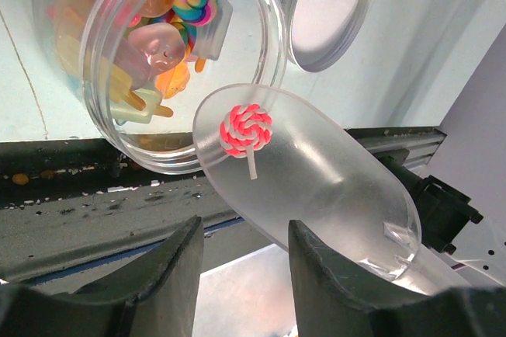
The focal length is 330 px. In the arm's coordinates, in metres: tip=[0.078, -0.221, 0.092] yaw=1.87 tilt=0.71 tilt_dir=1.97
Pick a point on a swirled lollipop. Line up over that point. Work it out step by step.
Swirled lollipop: pixel (245, 127)
Spot straight below the gripper: (145, 132)
Offset right in the image ≈ 0.022 m
Offset up in the image ≈ 0.030 m
Image right, in the arm's axes = (cos(yaw), sin(yaw)) = (cos(1.87), sin(1.87)) = (-0.295, 0.956)
Image up, in the arm's axes = (-sin(yaw), cos(yaw)) = (-0.956, -0.295)
Move = offset right · image right + offset up · image up = 0.022 · (-0.295, 0.956) + 0.030 · (-0.956, -0.295) = (-0.035, 0.012) m
Goal = tip + move = (0.078, -0.221) + (-0.035, 0.012) = (0.043, -0.209) m
Distance to move = √((-0.035)² + 0.012²) = 0.037 m
Lined up before moving (within 0.02 m)? 0.037 ≥ 0.02, so no
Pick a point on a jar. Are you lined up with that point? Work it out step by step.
Jar: pixel (83, 27)
Spot straight below the gripper: (145, 132)
Offset right in the image ≈ -0.024 m
Offset up in the image ≈ 0.078 m
Image right, in the arm's axes = (cos(yaw), sin(yaw)) = (cos(1.87), sin(1.87)) = (-0.295, 0.956)
Image up, in the arm's axes = (-sin(yaw), cos(yaw)) = (-0.956, -0.295)
Move = offset right · image right + offset up · image up = -0.024 · (-0.295, 0.956) + 0.078 · (-0.956, -0.295) = (-0.067, -0.046) m
Goal = tip + move = (0.078, -0.221) + (-0.067, -0.046) = (0.011, -0.267) m
Distance to move = √((-0.067)² + (-0.046)²) = 0.081 m
Lined up (within 0.02 m)? 0.081 ≥ 0.02, so no
